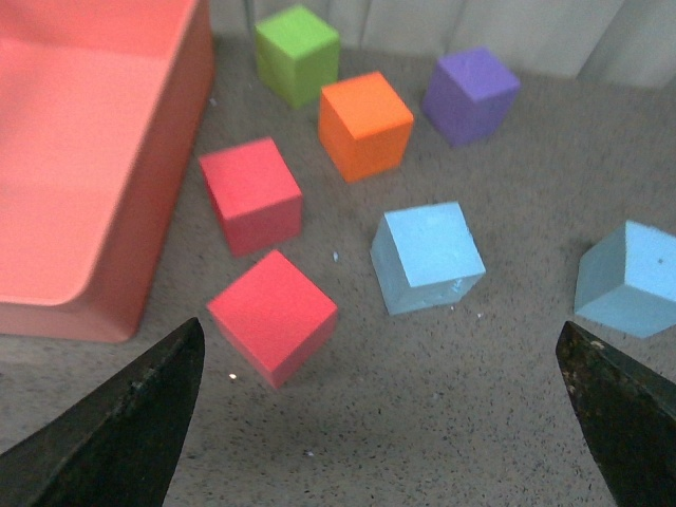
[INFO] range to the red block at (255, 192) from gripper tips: 224 mm.
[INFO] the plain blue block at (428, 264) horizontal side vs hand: Right.
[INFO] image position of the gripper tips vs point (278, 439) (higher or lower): Higher.
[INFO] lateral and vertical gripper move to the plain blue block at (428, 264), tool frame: Right: 53 mm / down: 81 mm.
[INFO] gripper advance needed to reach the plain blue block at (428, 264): 171 mm.
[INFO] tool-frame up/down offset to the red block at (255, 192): Down: 43 mm.
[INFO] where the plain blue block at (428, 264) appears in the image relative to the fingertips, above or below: Above.
